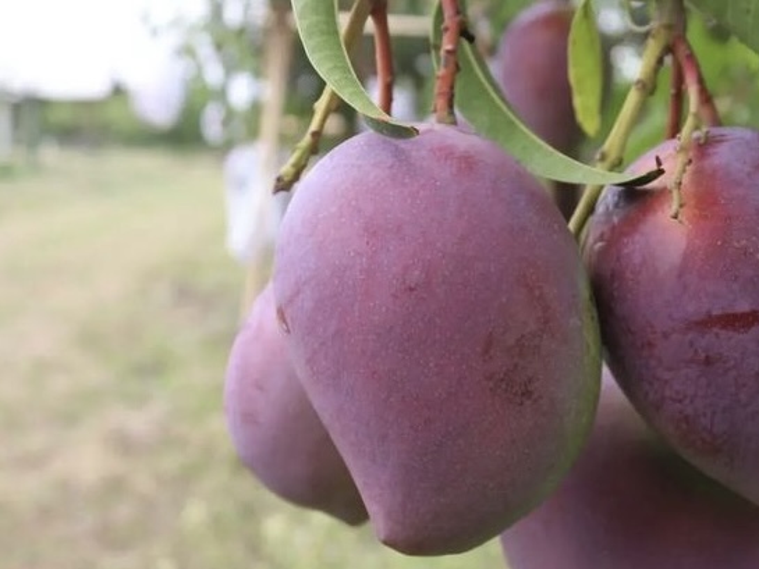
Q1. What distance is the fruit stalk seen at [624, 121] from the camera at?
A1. Roughly 62.2 cm from the viewpoint.

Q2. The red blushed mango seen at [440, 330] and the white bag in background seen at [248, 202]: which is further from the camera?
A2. The white bag in background, it's more distant.

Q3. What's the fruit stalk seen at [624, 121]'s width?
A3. It measures about 0.6 cm.

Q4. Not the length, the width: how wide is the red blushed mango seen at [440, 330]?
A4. Best guess: 8.5 cm.

